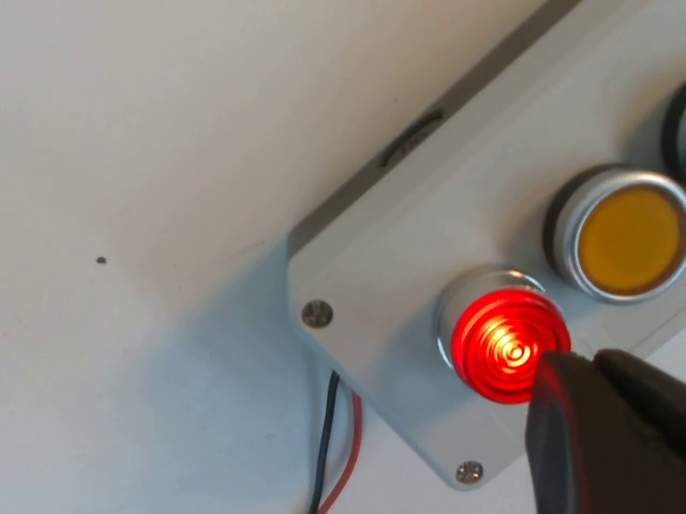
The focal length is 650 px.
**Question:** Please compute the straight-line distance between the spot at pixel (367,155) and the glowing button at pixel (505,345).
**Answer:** approx 3.6 in

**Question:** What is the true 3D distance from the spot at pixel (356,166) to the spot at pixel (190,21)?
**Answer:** Around 2.5 in.

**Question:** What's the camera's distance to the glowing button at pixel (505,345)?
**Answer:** Approximately 5.2 in.

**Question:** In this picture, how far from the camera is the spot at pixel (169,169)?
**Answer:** Close to 7.9 in.

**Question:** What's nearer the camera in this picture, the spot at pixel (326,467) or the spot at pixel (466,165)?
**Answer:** The spot at pixel (466,165) is nearer the lens.

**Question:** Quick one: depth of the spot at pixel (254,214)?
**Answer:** It's roughly 8.1 in from the lens.

